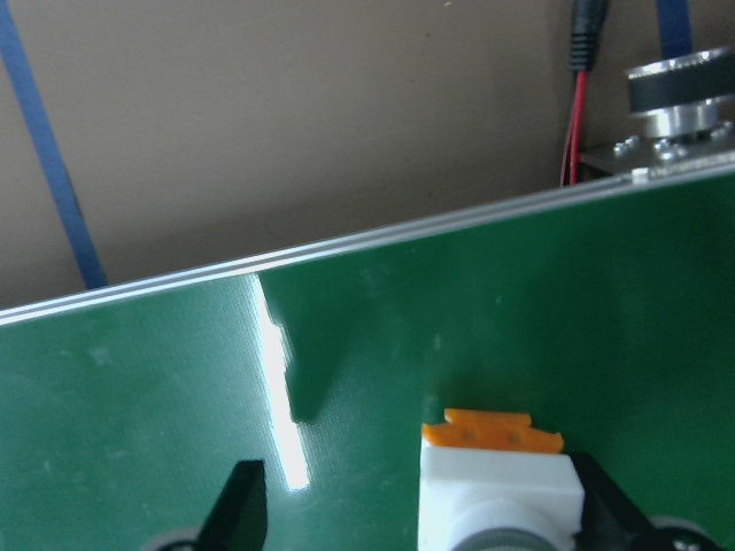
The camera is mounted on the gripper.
| depth diff the spot at column 542, row 419 - the button located at column 500, row 483 | 3 cm |
| the spot at column 442, row 226 depth from viewpoint | 14 cm |
| dist the button located at column 500, row 483 to the spot at column 542, row 419 | 3 cm |
| measured distance the spot at column 261, row 119 to the spot at column 374, row 323 | 10 cm |
| the spot at column 292, row 201 distance from the spot at column 580, row 146 | 11 cm |
| direct distance the spot at column 562, row 426–the spot at column 442, row 226 | 7 cm |
| measured depth of the spot at column 292, row 201 | 21 cm |
